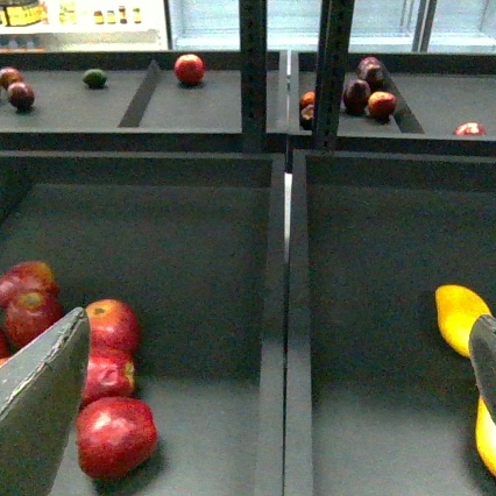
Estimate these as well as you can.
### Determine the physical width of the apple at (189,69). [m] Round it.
0.10 meters.

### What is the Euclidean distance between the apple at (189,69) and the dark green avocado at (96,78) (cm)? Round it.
30 centimeters.

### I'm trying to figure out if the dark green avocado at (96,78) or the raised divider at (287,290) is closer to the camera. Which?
The raised divider.

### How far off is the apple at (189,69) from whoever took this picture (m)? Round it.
1.49 meters.

